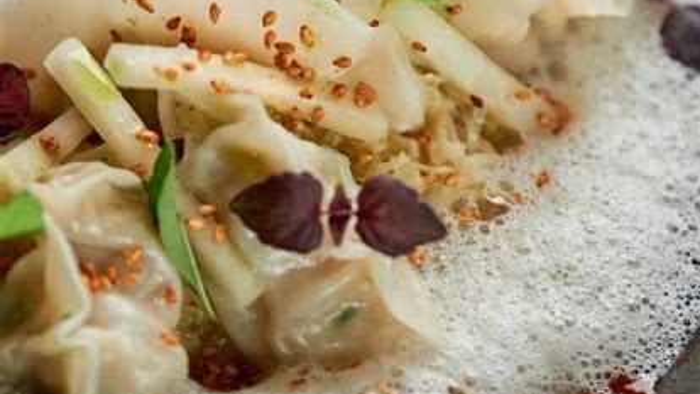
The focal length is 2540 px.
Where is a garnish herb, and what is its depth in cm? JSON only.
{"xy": [306, 213], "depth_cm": 42.3}
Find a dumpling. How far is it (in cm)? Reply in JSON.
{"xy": [295, 283], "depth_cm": 43.2}
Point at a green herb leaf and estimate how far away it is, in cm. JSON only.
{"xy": [175, 222], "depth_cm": 42.3}
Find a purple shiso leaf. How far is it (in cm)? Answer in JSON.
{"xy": [283, 212], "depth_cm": 42.2}
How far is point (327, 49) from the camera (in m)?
0.445
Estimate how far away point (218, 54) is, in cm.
44.8
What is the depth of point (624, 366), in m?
0.443
